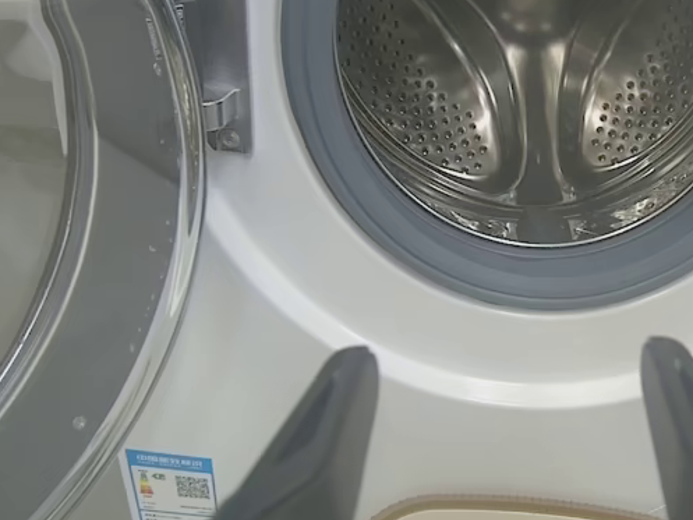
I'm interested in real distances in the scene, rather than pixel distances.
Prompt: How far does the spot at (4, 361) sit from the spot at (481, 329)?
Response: 0.295 m.

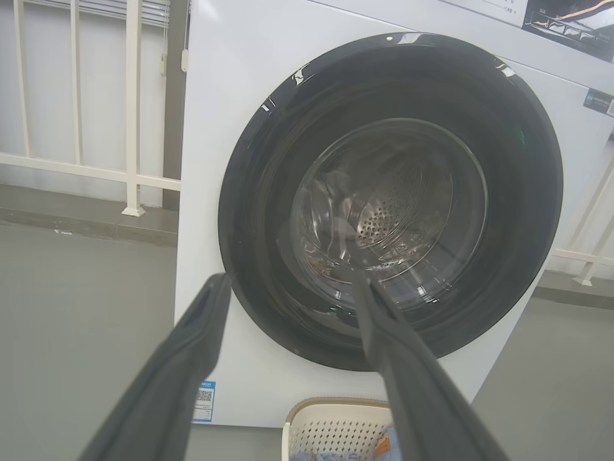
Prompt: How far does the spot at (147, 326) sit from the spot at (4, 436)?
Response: 0.358 m.

